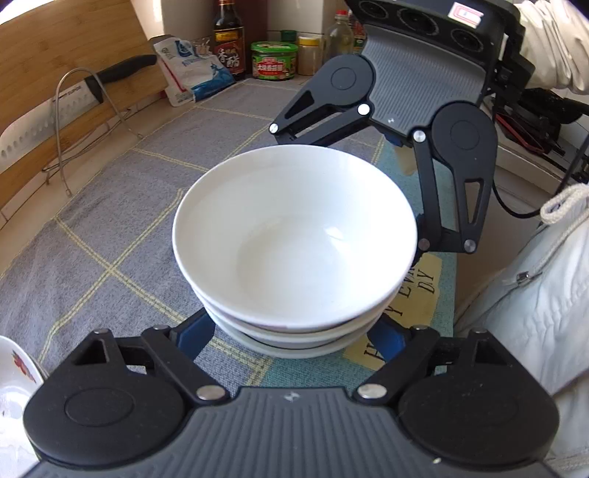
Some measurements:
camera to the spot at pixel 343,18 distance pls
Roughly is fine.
Approximately 43 cm.
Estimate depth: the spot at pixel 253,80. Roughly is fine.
The camera is 51 cm from the spot at pixel 253,80.
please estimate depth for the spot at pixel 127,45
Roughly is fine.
Around 28 cm.
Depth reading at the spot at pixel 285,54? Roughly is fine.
Roughly 47 cm from the viewpoint.
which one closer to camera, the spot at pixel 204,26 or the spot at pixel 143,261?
The spot at pixel 143,261 is nearer the lens.
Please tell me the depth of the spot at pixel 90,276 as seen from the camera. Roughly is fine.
Somewhere near 19 cm.
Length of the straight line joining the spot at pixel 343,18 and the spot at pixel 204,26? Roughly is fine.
They're about 32 cm apart.
